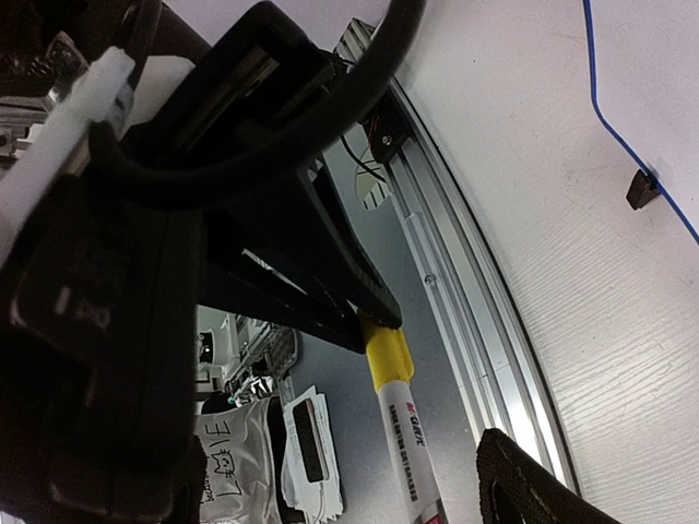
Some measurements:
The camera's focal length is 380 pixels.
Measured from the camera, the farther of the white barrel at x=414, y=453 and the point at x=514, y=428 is the point at x=514, y=428.
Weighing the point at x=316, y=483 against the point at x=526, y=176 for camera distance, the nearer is the point at x=526, y=176.
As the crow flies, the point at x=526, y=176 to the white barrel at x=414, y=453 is 30.9 cm.
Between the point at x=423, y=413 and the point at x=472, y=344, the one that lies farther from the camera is the point at x=423, y=413.
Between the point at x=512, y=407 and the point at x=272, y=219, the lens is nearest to the point at x=272, y=219.
